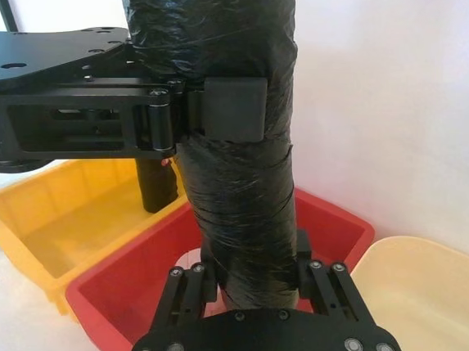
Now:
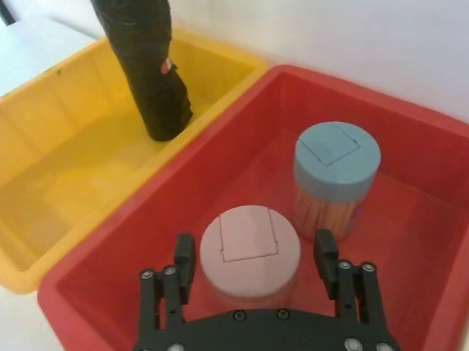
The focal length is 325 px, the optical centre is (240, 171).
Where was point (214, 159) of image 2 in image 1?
[189, 224]
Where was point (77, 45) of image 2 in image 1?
hidden
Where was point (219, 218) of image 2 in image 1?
[187, 254]
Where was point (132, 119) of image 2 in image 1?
[132, 195]
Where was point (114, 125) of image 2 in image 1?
[118, 198]
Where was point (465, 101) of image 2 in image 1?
[350, 201]
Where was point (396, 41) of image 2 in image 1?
[309, 161]
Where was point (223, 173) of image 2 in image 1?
[193, 237]
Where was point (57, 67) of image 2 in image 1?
hidden
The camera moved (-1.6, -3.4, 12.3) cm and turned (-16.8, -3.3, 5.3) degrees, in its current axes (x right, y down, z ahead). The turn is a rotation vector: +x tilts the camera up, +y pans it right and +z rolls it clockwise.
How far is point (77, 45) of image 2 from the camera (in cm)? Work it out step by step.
Match in image 1: hidden, so can't triangulate
Estimated depth ~ 46.8 cm
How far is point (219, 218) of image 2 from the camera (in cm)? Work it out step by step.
Match in image 1: (187, 254)
Lens distortion: small
Corrected for the turn = (187, 254) rotated by (16.8, 3.3, -5.3) degrees = (211, 160)
Disparity in y = 160 - 218 = -58 px
Pixels from centre = 160 - 171 = -11 px
Depth = (focal length * move down - pixels from centre * move ahead) / disparity = (325 * (-3.4) - (-11) * 12.3) / (-58) = (-1105 - (-135.3)) / (-58) = -969.7 / (-58) = 16.7 cm
